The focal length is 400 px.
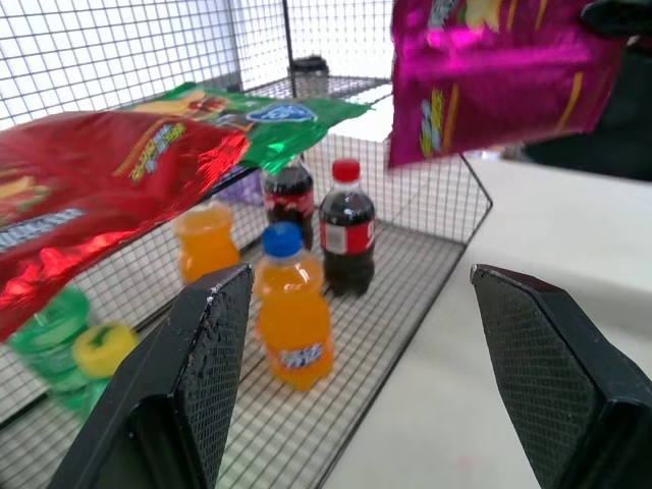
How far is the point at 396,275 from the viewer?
1.563ft

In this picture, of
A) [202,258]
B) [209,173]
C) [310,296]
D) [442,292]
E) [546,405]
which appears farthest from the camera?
[442,292]

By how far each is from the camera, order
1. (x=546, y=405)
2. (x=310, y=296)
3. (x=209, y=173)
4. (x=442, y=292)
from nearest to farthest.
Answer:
1. (x=546, y=405)
2. (x=209, y=173)
3. (x=310, y=296)
4. (x=442, y=292)

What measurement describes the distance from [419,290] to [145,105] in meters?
0.33

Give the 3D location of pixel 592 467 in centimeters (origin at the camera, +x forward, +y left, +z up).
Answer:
(6.2, -4.2, -3.5)

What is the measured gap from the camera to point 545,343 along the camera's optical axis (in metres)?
0.07

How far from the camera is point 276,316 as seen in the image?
11.93 inches

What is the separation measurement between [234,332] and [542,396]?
0.06 meters

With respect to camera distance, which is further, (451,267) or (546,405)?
(451,267)

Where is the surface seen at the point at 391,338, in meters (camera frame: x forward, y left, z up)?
(0.398, -0.065, -0.092)

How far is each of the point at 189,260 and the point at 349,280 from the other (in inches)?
6.48

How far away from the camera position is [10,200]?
181mm

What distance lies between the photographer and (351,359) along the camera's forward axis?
1.246 ft

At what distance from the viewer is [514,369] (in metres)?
0.08

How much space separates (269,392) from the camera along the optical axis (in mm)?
353

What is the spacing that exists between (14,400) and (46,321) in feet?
0.45

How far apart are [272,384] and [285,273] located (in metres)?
0.12

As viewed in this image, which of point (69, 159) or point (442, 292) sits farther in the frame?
point (442, 292)

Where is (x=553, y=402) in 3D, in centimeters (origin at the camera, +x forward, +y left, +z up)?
(6.9, -3.9, -2.7)

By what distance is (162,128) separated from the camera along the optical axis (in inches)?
8.47

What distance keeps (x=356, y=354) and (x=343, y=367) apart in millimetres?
20

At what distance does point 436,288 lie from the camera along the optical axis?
0.46m
